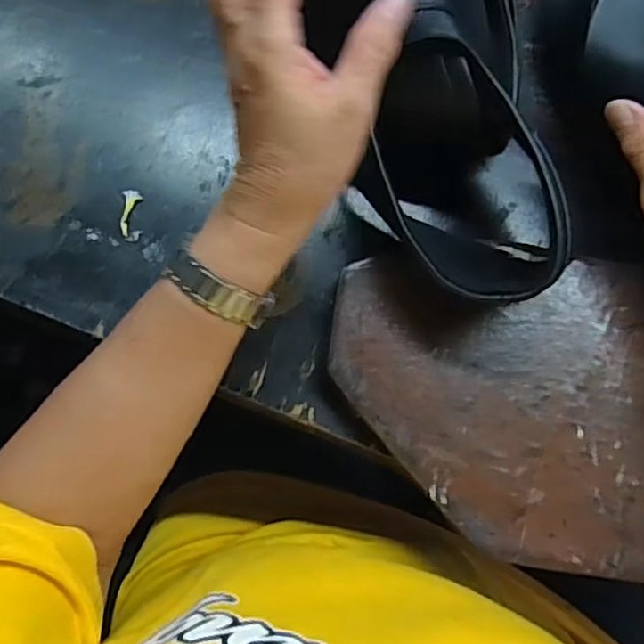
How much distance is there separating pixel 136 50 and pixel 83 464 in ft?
0.974

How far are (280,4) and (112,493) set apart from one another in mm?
237

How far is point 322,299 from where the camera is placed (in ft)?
1.294

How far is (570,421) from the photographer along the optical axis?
37.2 cm

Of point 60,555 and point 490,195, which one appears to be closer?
point 60,555

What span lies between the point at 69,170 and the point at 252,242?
0.189 m

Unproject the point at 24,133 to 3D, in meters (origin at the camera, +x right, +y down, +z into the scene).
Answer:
(-0.209, -0.134, 0.395)

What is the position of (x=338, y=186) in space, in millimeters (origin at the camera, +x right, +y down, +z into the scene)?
(6, -65, 282)

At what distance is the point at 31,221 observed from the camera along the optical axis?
1.261 ft

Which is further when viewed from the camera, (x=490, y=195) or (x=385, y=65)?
(x=490, y=195)

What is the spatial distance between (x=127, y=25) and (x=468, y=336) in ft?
1.063

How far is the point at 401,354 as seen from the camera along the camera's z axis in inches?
14.54

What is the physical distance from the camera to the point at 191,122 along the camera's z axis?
0.408 meters

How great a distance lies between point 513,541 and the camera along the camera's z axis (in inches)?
14.08

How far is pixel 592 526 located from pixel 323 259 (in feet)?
0.679

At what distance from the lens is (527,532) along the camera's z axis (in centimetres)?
36.0

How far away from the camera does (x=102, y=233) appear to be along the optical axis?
38.7 cm

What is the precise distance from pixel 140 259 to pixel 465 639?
27.0 centimetres

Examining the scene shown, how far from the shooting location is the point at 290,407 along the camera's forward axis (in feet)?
1.242

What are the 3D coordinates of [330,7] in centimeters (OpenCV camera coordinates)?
(0.3, -16.7, 30.6)
